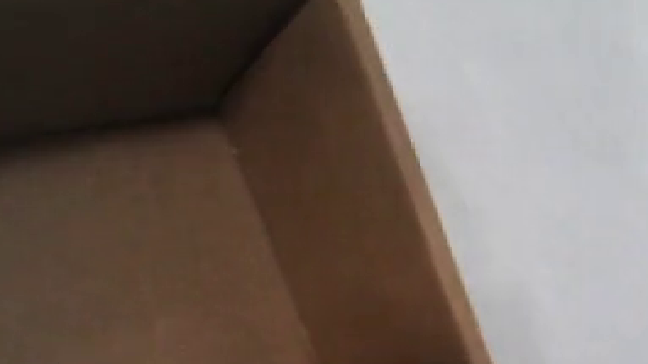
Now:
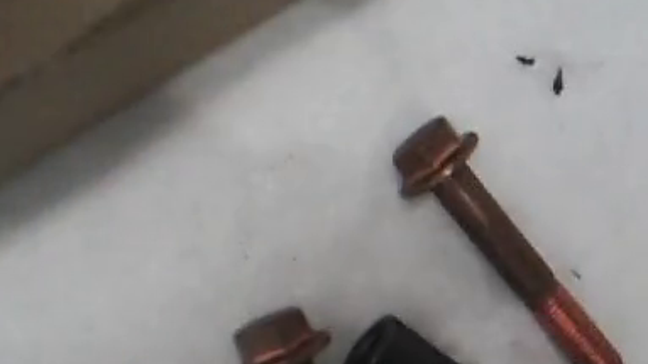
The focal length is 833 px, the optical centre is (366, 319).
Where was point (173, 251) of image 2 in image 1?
out of view
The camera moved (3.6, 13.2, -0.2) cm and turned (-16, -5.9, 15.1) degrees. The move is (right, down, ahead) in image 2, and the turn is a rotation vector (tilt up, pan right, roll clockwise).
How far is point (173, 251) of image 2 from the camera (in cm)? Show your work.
Match in image 1: out of view, so can't triangulate
Estimated depth ≈ 16.7 cm
